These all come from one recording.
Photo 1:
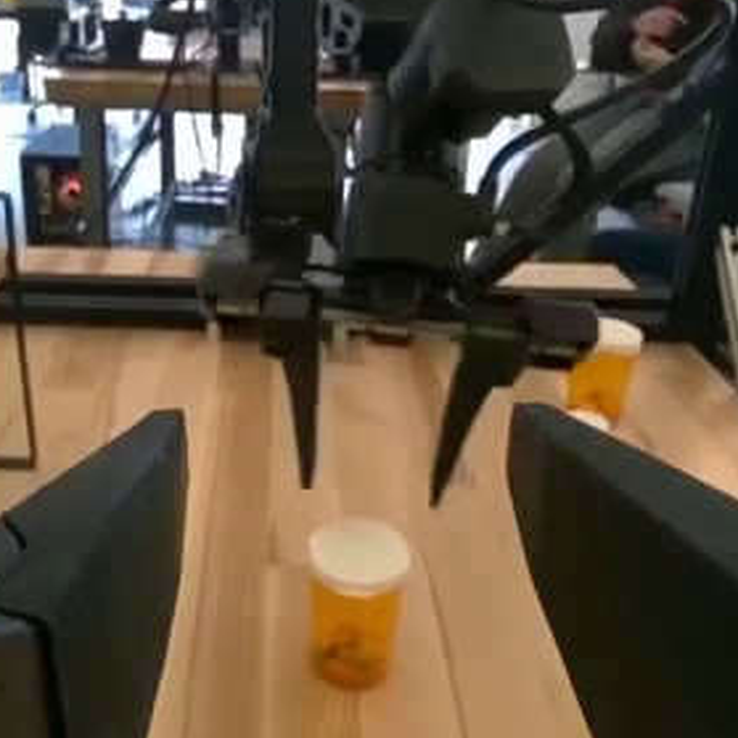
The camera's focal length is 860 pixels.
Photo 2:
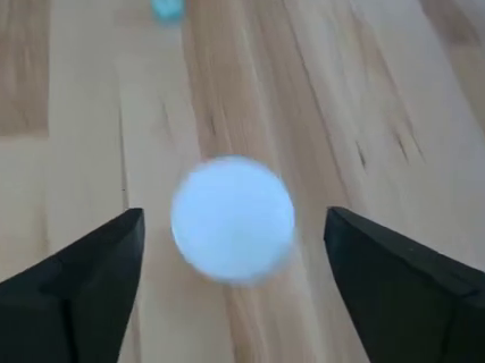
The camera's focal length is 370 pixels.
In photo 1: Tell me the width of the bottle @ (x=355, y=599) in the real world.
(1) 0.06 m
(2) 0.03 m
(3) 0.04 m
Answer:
3
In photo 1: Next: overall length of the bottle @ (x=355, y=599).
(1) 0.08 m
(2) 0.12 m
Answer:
1
